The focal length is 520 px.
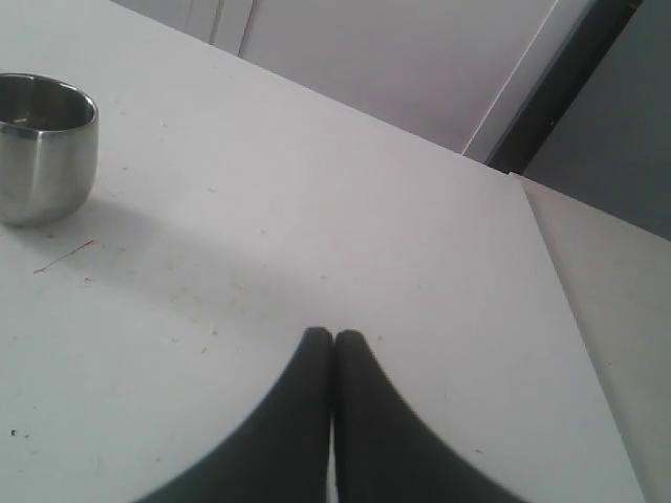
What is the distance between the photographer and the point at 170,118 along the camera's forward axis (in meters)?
0.53

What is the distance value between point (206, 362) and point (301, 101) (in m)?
0.47

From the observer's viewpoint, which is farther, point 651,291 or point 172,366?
point 651,291

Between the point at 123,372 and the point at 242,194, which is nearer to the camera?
the point at 123,372

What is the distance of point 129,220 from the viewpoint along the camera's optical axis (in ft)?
1.28

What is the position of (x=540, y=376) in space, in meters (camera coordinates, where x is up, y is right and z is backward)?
(-0.118, 0.164, -0.416)

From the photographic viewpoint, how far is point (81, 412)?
0.27 metres

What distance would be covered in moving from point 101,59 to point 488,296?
485 mm

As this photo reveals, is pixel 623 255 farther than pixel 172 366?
Yes

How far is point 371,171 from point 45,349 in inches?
15.87

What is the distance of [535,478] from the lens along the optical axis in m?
0.33

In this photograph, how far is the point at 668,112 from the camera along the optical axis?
2.946 feet

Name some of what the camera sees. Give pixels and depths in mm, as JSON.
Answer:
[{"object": "cup", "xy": [42, 147], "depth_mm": 305}]

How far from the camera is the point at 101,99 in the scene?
513 millimetres

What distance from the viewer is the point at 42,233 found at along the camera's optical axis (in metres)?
0.35

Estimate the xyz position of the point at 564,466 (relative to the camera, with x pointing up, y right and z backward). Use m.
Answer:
(-0.160, 0.154, -0.350)

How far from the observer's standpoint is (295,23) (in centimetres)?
88.3

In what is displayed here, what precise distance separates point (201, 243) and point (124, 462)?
0.584ft
